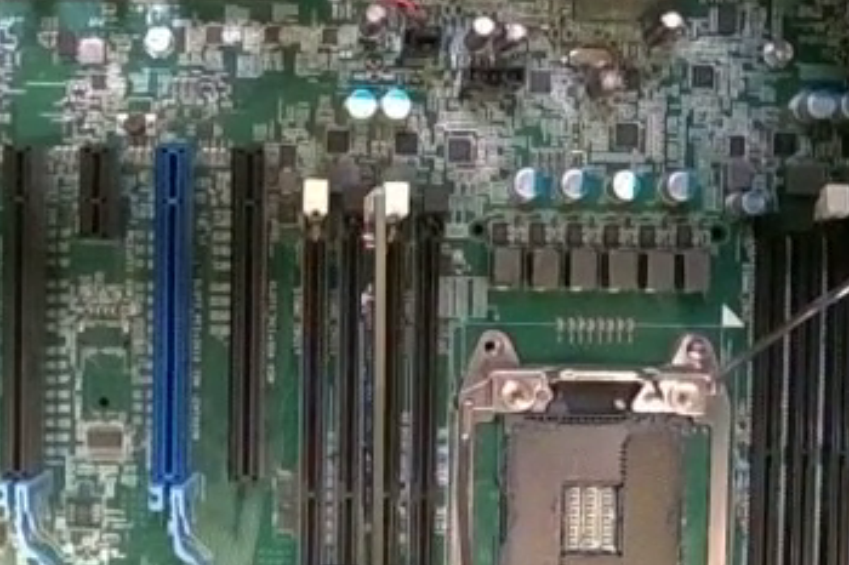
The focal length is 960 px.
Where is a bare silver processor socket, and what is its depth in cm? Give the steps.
Location: (588, 524)
Endpoints: (449, 498), (728, 506)
Size in the image = sqrt((728 - 449)^2 + (506 - 498)^2) = 279 px
True size ≈ 7.8 cm
Distance = focal length * true size / size in the image = 960 * 7.8 / 279 = 26.8 cm
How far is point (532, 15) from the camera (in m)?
0.26
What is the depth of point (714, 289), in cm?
26.3
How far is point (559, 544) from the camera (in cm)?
26.3
